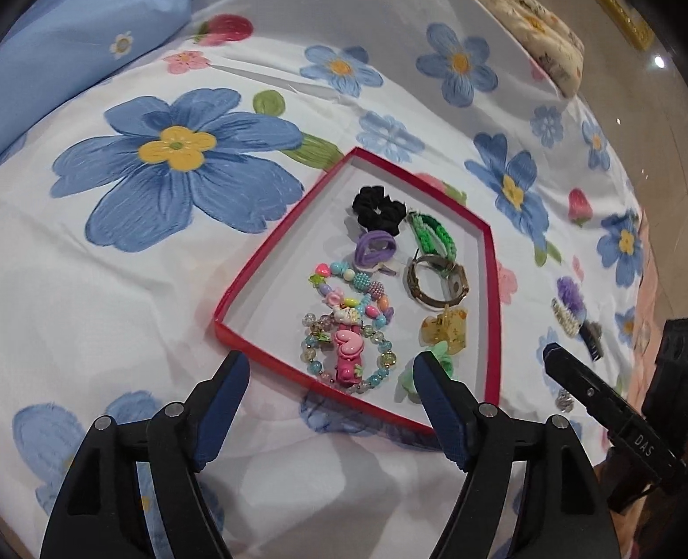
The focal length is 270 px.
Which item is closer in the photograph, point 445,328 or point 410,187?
point 445,328

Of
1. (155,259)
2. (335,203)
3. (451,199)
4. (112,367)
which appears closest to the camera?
(112,367)

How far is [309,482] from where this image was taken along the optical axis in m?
0.09

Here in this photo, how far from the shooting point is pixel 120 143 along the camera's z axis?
0.19 metres

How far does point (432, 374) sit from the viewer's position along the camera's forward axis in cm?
9.5

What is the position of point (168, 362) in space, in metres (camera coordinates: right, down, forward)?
(-0.099, 0.047, 0.126)

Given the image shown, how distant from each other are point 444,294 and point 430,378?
0.18 metres

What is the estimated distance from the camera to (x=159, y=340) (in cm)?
13.1

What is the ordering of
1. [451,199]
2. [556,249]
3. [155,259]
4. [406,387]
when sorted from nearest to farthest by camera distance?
[155,259], [406,387], [451,199], [556,249]

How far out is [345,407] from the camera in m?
0.16

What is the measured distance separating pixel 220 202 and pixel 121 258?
9.6 cm

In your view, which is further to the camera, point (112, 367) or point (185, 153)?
point (185, 153)

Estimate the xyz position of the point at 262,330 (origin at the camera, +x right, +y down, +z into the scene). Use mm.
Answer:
(-53, 34, 172)

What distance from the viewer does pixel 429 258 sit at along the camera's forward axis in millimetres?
268

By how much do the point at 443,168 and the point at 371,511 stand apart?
44.6cm

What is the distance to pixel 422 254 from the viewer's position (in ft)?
0.92

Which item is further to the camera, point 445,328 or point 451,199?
point 451,199

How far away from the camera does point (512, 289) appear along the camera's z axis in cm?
32.1

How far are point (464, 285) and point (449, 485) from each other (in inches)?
6.95

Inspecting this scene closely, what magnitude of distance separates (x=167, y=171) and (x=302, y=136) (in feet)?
0.56

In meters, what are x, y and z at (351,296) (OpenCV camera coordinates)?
(0.006, 0.013, 0.216)

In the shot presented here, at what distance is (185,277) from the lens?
6.34 inches

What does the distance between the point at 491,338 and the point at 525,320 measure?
0.12 meters
